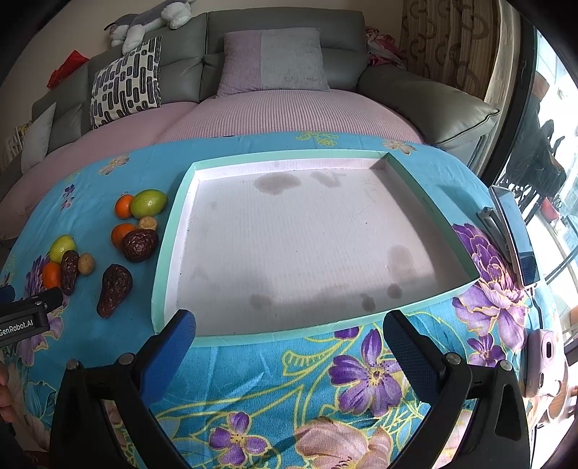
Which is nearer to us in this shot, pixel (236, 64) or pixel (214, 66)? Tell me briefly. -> Of pixel (236, 64) and pixel (214, 66), the lower depth value goes to pixel (236, 64).
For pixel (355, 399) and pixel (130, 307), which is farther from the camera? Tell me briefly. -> Of the two, pixel (355, 399) and pixel (130, 307), the farther is pixel (130, 307).
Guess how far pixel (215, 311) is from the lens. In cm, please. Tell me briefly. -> Seen from the camera, pixel (215, 311) lies at a depth of 17 cm.
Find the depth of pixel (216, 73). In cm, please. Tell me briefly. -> In camera coordinates, pixel (216, 73) has a depth of 69 cm.
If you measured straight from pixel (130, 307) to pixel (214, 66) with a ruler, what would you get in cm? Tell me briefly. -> Pixel (130, 307) and pixel (214, 66) sit about 99 cm from each other.
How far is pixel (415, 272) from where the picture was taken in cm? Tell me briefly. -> Relative to the camera, pixel (415, 272) sits at a depth of 19 cm.
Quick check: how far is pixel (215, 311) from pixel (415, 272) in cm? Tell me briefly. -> The vector from pixel (215, 311) to pixel (415, 272) has a length of 19 cm.
